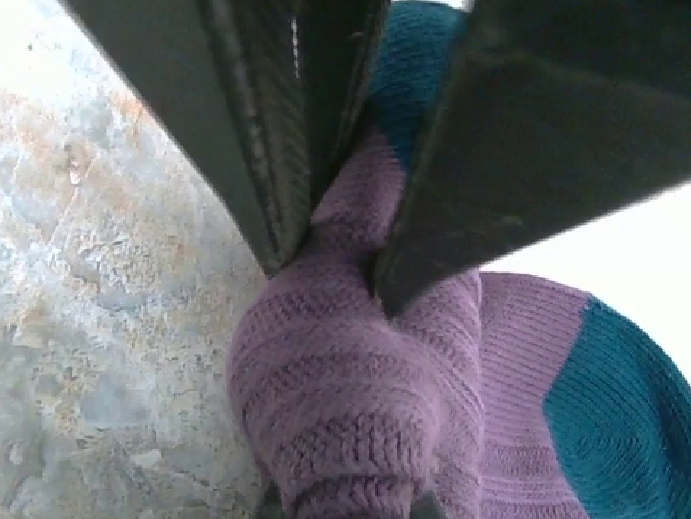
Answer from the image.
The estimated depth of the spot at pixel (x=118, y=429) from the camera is 4 inches.
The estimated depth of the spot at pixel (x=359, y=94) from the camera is 4 inches.
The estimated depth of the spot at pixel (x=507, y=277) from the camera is 6 inches.
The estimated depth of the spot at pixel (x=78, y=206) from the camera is 4 inches.
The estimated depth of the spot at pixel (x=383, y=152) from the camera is 4 inches.
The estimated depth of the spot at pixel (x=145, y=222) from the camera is 5 inches.
